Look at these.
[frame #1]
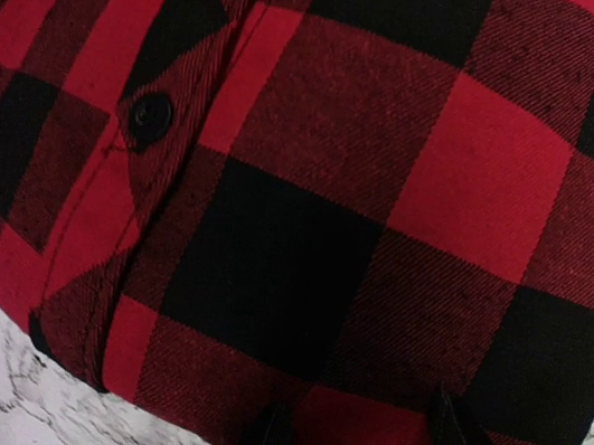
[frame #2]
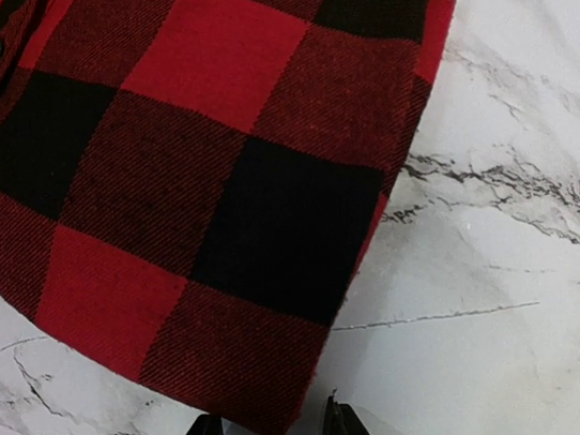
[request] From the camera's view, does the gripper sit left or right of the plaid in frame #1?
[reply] left
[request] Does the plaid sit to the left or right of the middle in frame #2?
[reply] left
